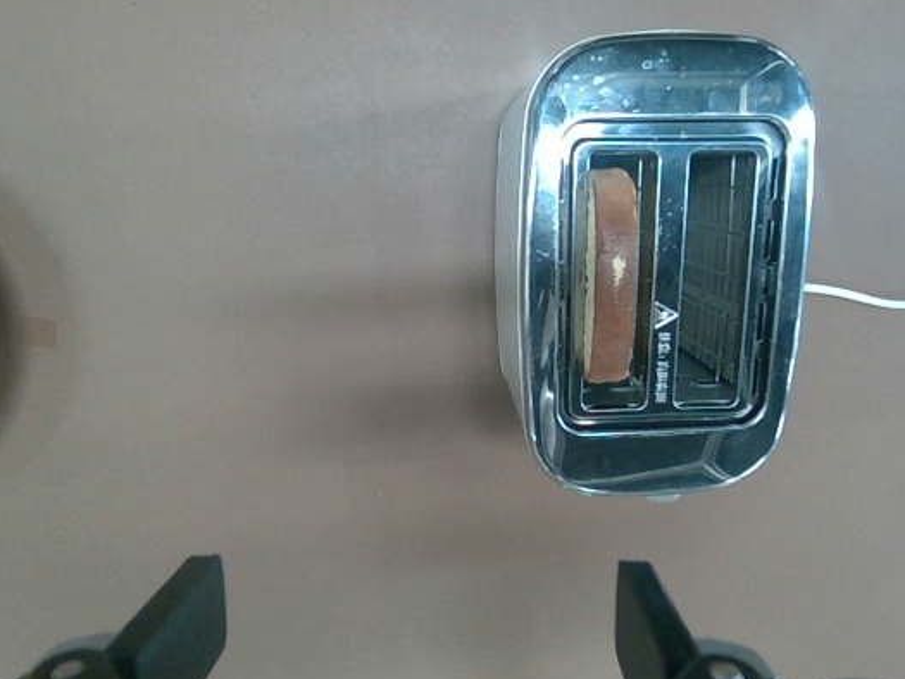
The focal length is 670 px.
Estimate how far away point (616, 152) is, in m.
0.343
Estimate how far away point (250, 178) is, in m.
0.507
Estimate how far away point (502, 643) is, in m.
0.607
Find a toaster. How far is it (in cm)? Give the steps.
Pixel: (657, 262)
Endpoints: (636, 494), (662, 31)
Span in the image = √((662 − 636)² + (494 − 31)²) = 464 px
Actual span ≈ 24.8 cm
Depth = focal length × actual span ÷ span in the image = 670 × 24.8 ÷ 464 = 35.8 cm
